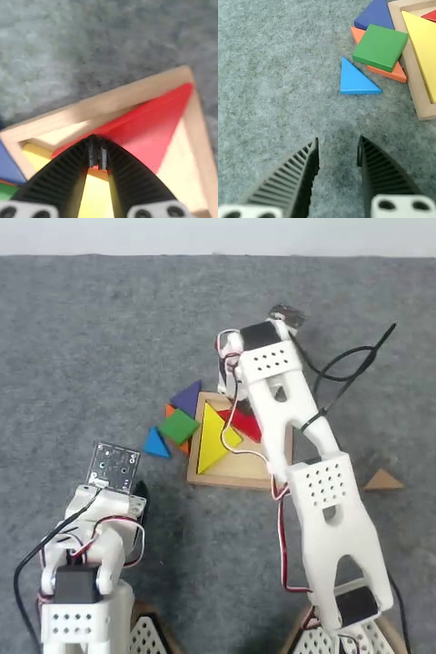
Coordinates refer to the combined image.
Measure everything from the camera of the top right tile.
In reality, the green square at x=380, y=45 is 3.4 cm wide.
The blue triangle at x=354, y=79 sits 16.3 cm from the camera.
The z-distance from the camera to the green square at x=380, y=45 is 16.3 cm.
